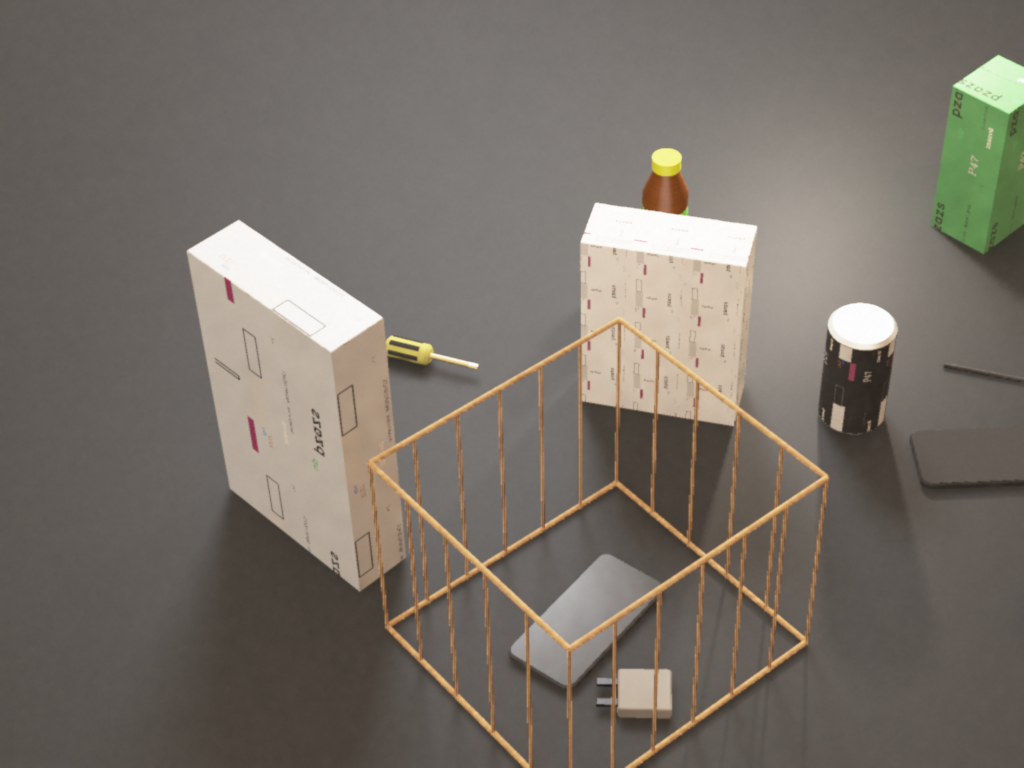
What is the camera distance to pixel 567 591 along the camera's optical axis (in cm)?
177.4

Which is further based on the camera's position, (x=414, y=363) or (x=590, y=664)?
(x=414, y=363)

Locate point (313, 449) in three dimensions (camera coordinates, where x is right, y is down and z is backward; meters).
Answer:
(-0.175, 0.058, -1.704)

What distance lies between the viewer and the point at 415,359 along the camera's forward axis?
199.9 cm

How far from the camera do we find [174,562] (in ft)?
5.980

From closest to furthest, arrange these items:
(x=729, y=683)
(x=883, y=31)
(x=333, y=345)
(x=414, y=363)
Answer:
(x=333, y=345), (x=729, y=683), (x=414, y=363), (x=883, y=31)

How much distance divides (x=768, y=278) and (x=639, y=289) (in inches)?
11.80

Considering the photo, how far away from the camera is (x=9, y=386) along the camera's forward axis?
6.576ft

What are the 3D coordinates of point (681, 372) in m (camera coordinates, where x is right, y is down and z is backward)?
(0.167, -0.011, -1.903)

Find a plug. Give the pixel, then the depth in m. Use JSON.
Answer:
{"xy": [639, 693], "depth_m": 1.682}

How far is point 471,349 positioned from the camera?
2.028m

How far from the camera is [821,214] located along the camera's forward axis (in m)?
2.176

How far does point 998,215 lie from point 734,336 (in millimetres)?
419

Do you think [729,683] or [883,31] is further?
[883,31]

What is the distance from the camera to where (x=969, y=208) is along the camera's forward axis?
2099 millimetres

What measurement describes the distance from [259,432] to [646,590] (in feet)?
1.255

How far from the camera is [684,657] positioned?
1.726 metres

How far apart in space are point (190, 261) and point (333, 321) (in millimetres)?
163
